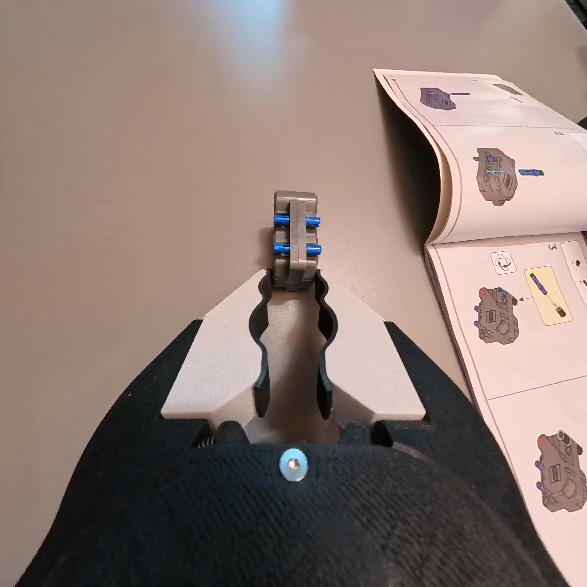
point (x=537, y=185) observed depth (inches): 5.9
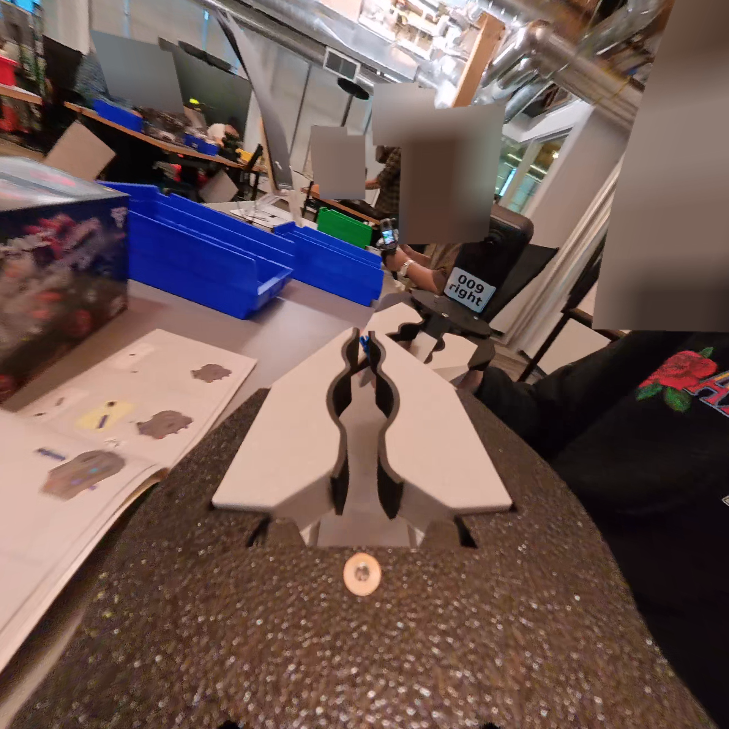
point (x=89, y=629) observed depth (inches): 1.8
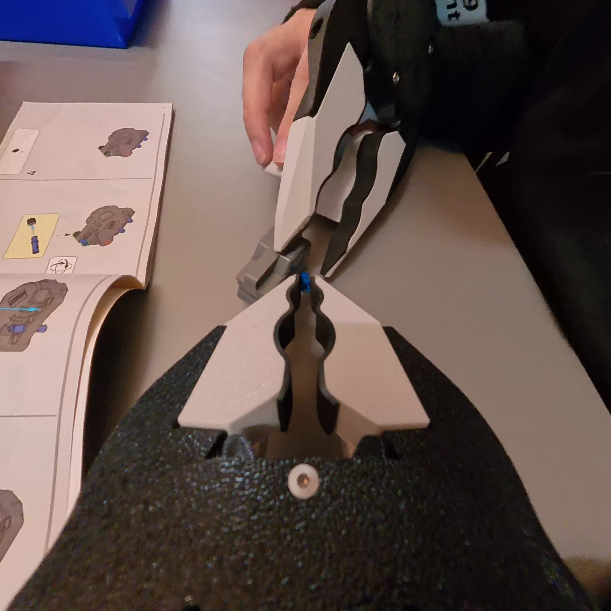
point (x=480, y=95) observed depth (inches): 8.7
